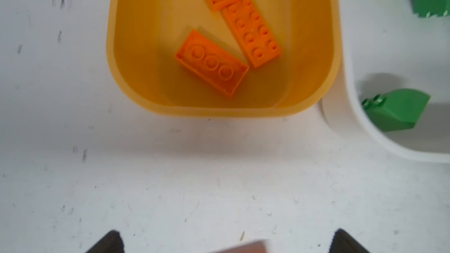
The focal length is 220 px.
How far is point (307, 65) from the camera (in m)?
0.187
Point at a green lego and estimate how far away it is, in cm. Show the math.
Location: (394, 110)
Edge pixels: (394, 90), (400, 129)
Size in the image = √((400 − 394)² + (129 − 90)²) = 39 px
Physical size ≈ 3.2 cm
Distance from the camera = focal length × physical size ÷ size in the image = 220 × 3.2 ÷ 39 = 18.1 cm
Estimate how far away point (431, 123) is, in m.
0.207
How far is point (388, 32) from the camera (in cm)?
22.3
